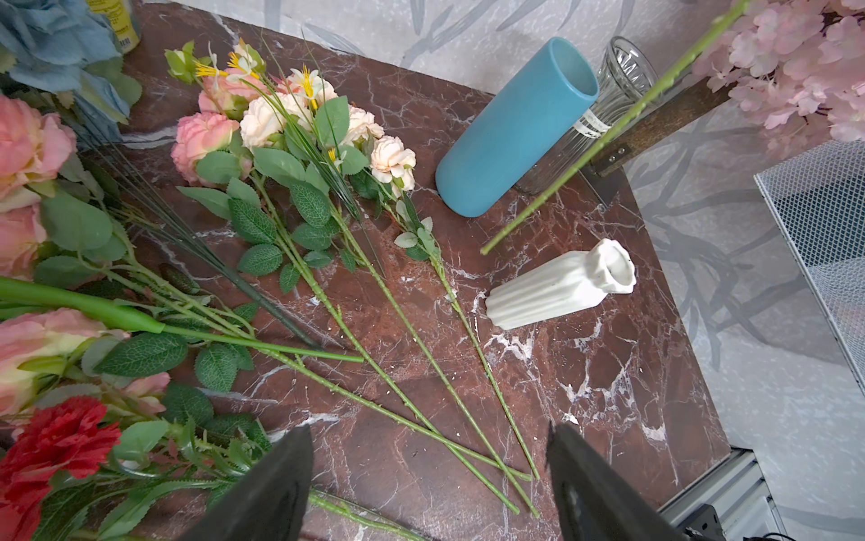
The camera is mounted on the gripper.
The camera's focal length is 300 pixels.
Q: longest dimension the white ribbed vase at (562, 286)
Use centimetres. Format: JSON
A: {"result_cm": 18.2}
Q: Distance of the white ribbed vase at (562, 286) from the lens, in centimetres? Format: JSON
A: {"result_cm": 31.6}
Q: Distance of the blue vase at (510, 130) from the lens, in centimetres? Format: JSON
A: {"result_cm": 33.3}
